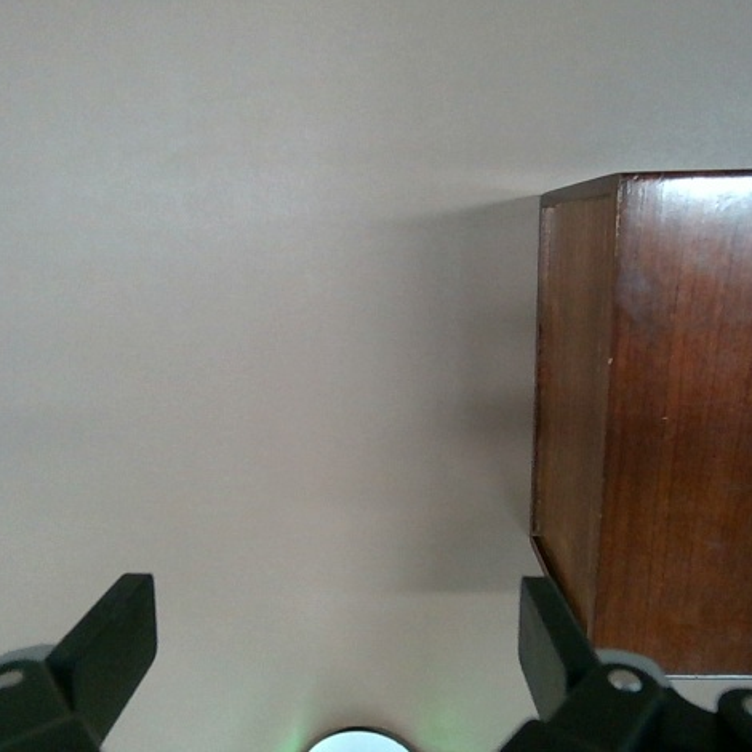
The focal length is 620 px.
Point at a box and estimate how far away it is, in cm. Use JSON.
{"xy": [724, 418], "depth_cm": 39.4}
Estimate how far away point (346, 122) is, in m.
0.561
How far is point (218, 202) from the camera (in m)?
0.582
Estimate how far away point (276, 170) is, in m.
0.573
